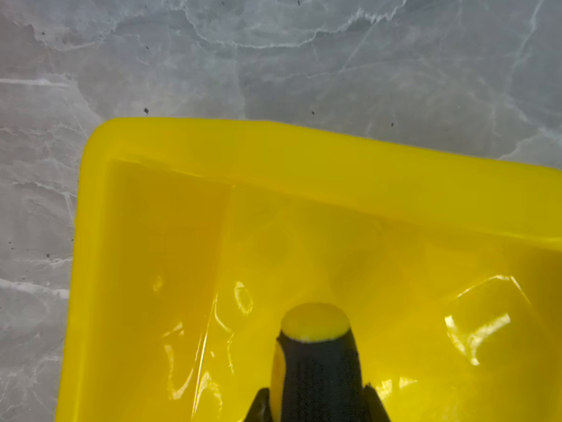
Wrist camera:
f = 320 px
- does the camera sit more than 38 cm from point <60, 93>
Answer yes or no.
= No
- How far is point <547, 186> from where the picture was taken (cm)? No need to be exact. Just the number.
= 6
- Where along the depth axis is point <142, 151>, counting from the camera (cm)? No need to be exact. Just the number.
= 10
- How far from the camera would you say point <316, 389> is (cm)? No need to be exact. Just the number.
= 7
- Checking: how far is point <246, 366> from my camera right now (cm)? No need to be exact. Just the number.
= 16
